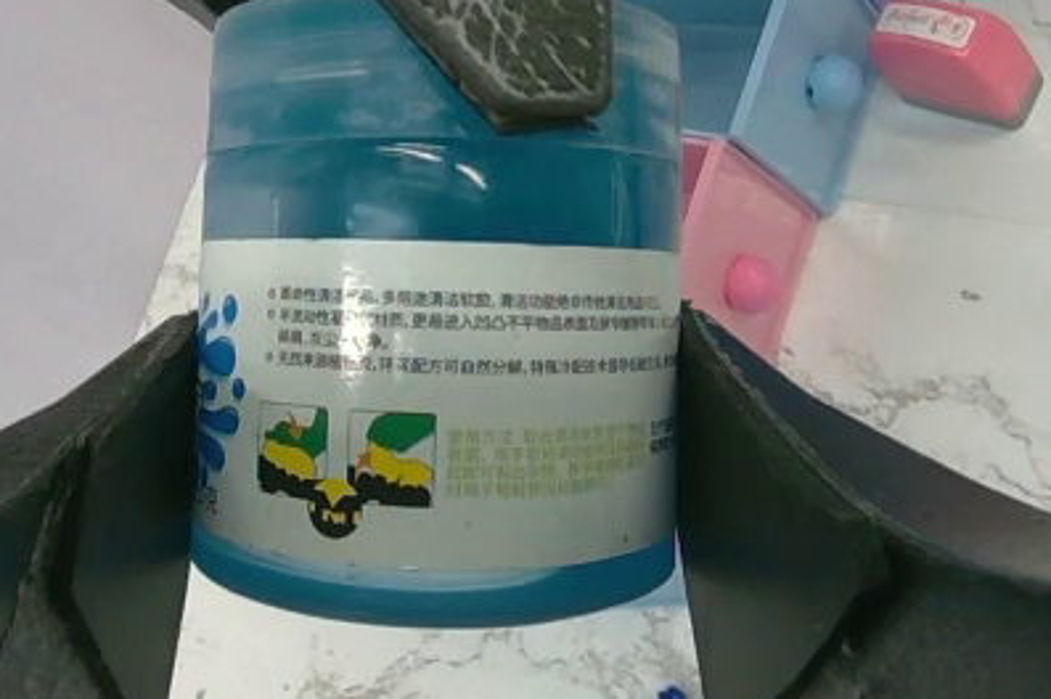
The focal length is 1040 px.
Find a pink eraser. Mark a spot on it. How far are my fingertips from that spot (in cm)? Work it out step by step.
Where the fingertips would meet: pixel (442, 337), depth ≈ 14.9 cm
Pink eraser: pixel (949, 56), depth ≈ 31.5 cm
Forward = object depth - fingertip depth = 31.5 - 14.9 = 16.6 cm
Right of the fingertips ≈ 15.3 cm
Down from the fingertips ≈ -6.5 cm
Total distance = √(forward² + right² + down²) = √(16.6² + 15.3² + (-6.5)²) = 23.5 cm
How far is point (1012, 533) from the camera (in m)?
0.07
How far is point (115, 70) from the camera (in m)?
0.61
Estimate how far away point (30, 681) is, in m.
0.08
